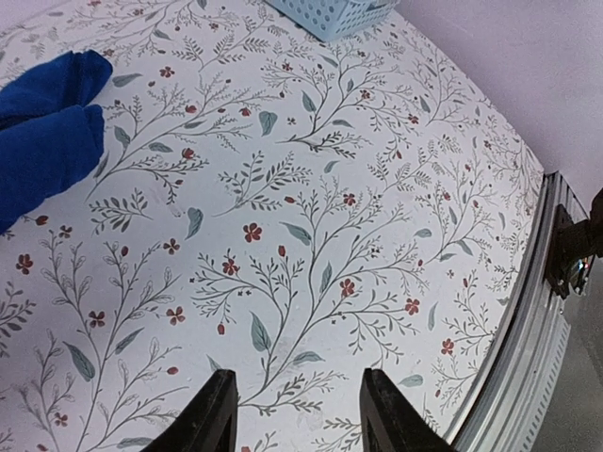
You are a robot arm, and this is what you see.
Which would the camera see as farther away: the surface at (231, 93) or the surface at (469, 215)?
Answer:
surface at (469, 215)
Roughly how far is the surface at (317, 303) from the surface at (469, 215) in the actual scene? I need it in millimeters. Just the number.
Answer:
243
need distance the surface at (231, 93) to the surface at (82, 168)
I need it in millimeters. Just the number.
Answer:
173
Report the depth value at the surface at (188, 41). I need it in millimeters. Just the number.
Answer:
326
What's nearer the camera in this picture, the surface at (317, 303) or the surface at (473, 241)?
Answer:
surface at (317, 303)
